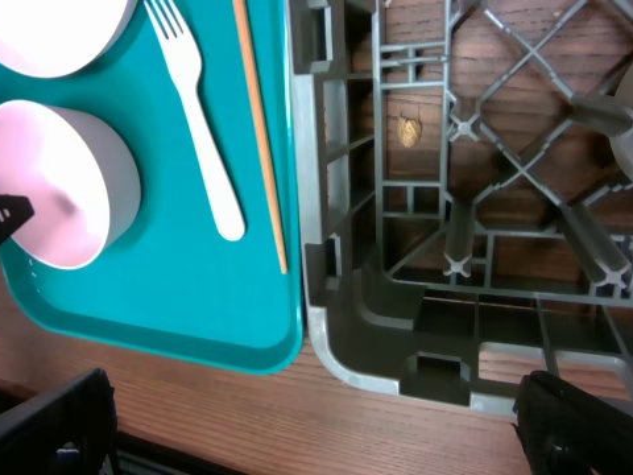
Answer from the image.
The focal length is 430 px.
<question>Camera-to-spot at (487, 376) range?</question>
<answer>19.4 cm</answer>
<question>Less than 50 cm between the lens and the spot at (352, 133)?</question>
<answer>Yes</answer>
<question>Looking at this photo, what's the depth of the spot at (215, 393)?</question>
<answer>38.2 cm</answer>
